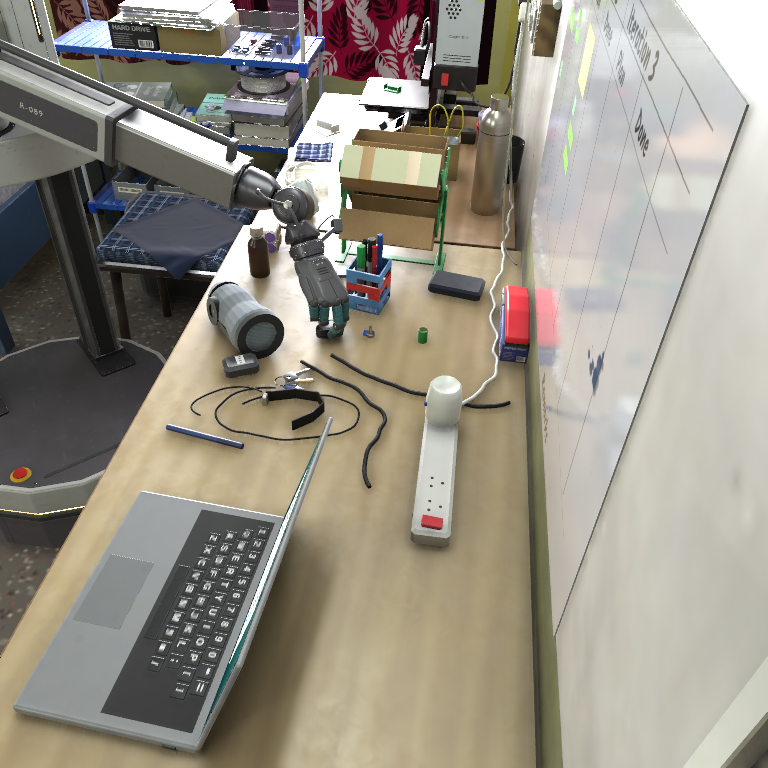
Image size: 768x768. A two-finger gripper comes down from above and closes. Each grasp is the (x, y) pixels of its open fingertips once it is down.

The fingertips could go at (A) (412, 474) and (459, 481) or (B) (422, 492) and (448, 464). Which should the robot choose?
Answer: A

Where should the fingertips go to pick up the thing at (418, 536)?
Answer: [[411, 472], [460, 478]]

